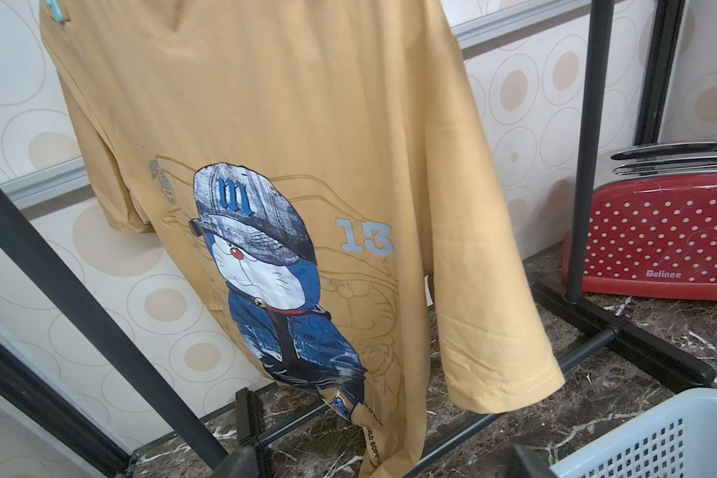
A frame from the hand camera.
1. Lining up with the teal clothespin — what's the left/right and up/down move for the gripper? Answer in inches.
left: 10.5 inches; up: 5.7 inches
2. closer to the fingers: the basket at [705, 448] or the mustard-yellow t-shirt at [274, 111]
the mustard-yellow t-shirt
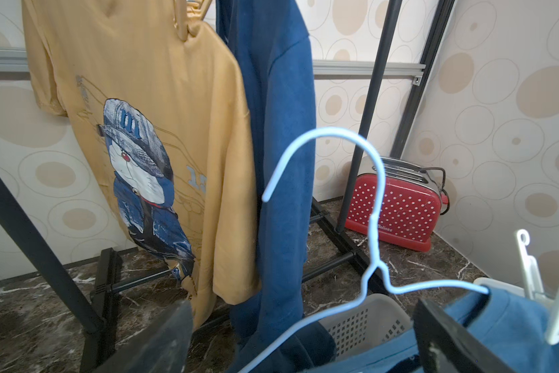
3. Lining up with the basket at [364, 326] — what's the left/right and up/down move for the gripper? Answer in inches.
right: 4.7 inches; down: 13.4 inches
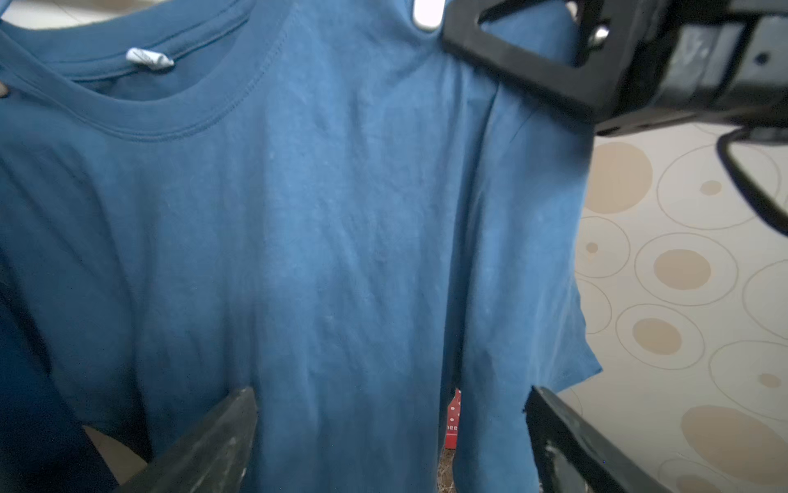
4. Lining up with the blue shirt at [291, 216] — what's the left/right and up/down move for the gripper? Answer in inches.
left: 1.7 inches; up: 1.7 inches
